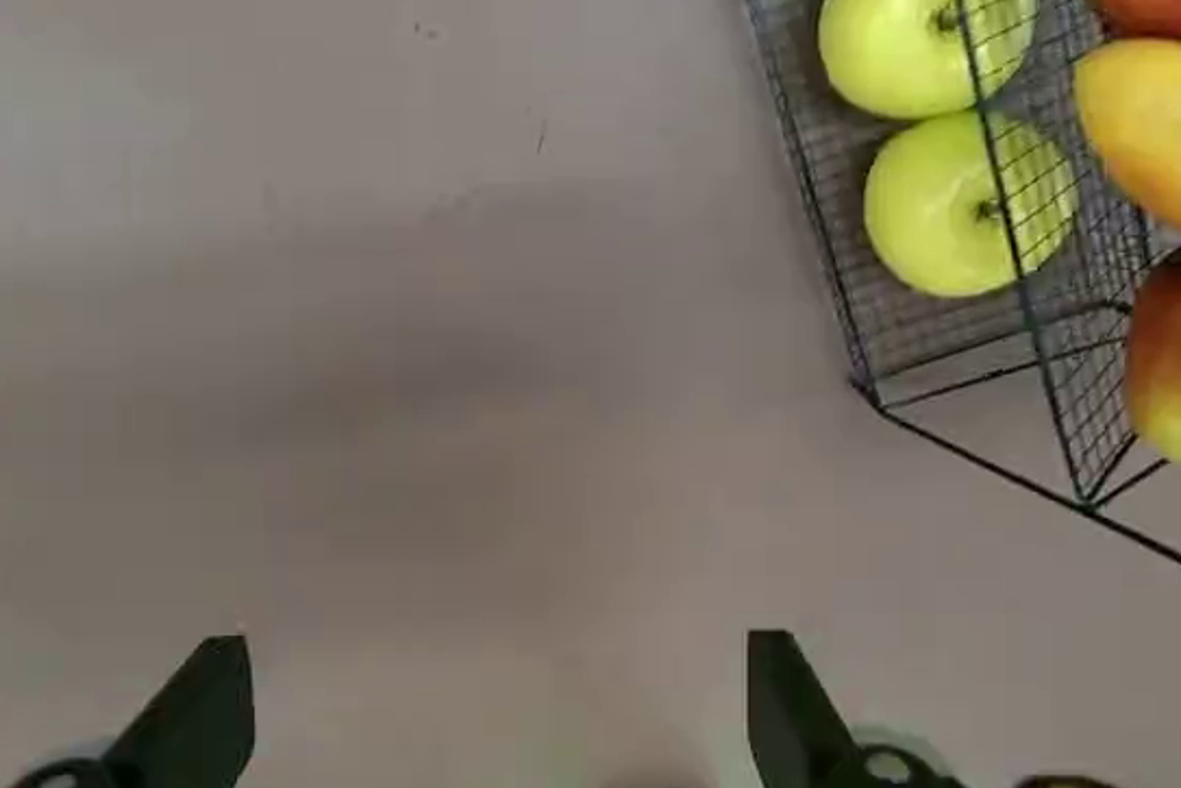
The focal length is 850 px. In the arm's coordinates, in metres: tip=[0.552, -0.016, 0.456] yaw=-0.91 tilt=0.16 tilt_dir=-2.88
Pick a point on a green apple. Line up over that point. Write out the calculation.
Green apple: pixel (894, 62)
Going straight down, the gripper lands at: (583, 255)
Gap right in the picture ≈ 0.170 m
Gap up in the picture ≈ 0.118 m
Picture right, in the arm's axes = (cos(yaw), sin(yaw)) = (cos(-0.91), sin(-0.91)) = (0.614, -0.790)
Picture up, in the arm's axes = (-sin(yaw), cos(yaw)) = (0.790, 0.614)
Move = gap right × picture right + gap up × picture up = 0.170 × (0.614, -0.790) + 0.118 × (0.790, 0.614) = (0.198, -0.062) m
Target = tip + move = (0.552, -0.016) + (0.198, -0.062) = (0.750, -0.078) m
Length of the move = √(0.198² + (-0.062)²) = 0.207 m
Lined up before the move (within 0.02 m)? 0.207 ≥ 0.02, so no
